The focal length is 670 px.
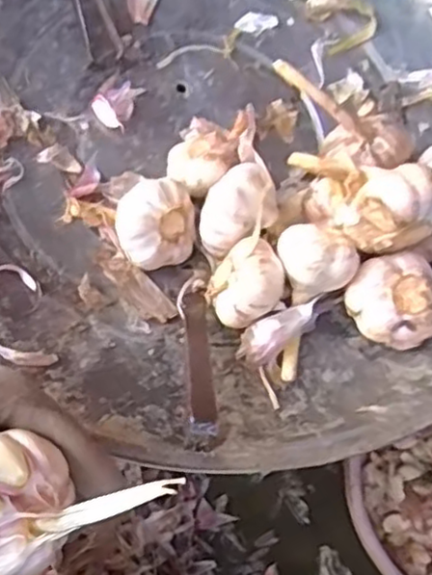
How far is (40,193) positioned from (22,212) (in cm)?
1.8

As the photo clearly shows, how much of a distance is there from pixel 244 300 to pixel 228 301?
1.0 centimetres

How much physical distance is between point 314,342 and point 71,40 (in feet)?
0.81

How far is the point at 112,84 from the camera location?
0.44 metres

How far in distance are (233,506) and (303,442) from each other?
0.40 m

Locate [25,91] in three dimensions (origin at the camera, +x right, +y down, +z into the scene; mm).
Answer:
(-120, -119, 424)

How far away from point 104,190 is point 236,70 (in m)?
0.13

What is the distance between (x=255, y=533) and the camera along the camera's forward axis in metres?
0.69

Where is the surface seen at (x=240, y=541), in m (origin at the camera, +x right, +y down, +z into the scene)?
(0.025, 0.268, 0.684)

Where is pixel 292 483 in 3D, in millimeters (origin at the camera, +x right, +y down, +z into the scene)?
(80, 211, 712)

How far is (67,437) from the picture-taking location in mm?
250

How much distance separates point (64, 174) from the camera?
0.41m

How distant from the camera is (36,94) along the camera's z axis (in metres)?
0.43

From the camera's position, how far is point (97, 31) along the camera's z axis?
1.475 ft

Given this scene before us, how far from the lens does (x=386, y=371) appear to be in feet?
1.22

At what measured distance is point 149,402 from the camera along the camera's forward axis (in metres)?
0.34

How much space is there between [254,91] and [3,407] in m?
0.29

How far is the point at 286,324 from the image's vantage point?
0.36 m
